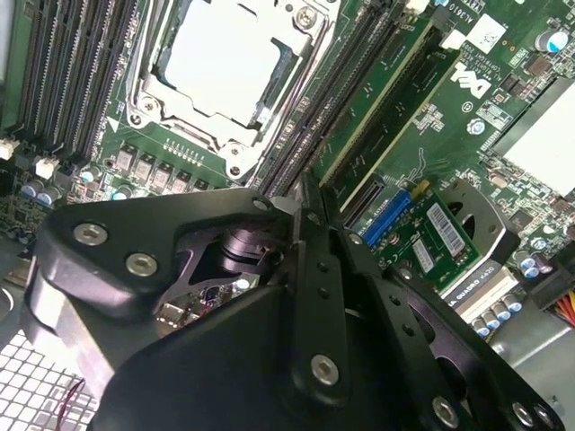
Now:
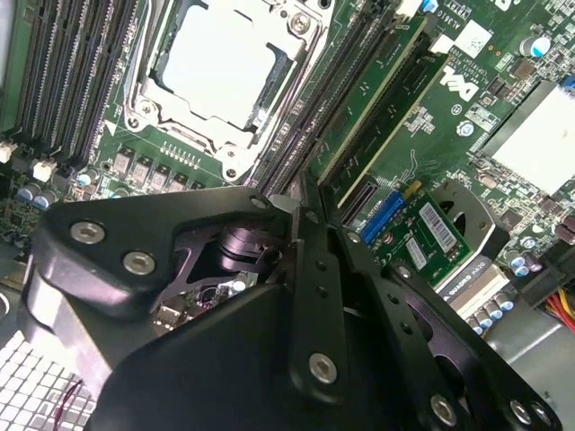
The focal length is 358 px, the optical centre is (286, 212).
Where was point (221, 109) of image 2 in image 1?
[224, 106]
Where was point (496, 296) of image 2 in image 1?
[504, 297]
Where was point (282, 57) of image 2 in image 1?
[287, 52]
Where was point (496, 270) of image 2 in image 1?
[505, 271]
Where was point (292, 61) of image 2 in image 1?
[297, 57]
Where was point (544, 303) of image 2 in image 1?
[553, 306]
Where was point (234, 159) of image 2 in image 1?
[238, 157]
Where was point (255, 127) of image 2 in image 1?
[259, 125]
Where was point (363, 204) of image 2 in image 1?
[370, 203]
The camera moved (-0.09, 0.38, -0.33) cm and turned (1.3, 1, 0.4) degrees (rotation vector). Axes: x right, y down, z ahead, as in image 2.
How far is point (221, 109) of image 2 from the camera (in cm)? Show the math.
Same point in image 1: (224, 106)
Lens distortion: small
With the camera's turn undone = (224, 106) rotated by (-1.3, -1, -0.4) degrees = (217, 115)
Shift in y = 115 − 109 = 6 px, too small to triangulate
Depth ≈ 17.3 cm
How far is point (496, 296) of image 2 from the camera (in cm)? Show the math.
Same point in image 1: (504, 297)
Lens distortion: small
With the camera's turn undone = (504, 297) rotated by (-1.3, -1, -0.4) degrees = (497, 303)
Shift in y = 303 − 296 = 7 px, too small to triangulate
Depth ≈ 23.6 cm
